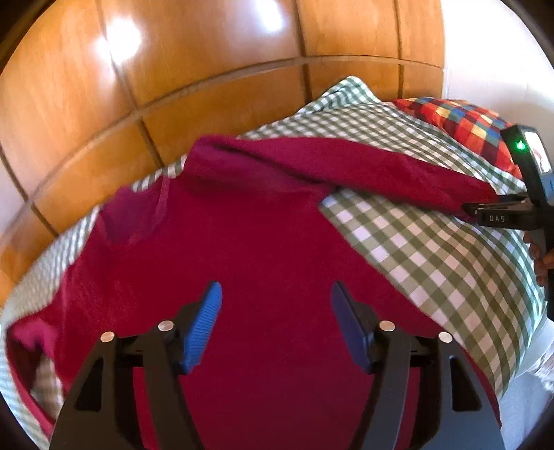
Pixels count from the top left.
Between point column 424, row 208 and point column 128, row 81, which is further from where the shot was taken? Point column 128, row 81.
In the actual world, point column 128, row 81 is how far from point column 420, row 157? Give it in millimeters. Approx. 550 millimetres.
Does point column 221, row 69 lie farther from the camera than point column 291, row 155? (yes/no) Yes.
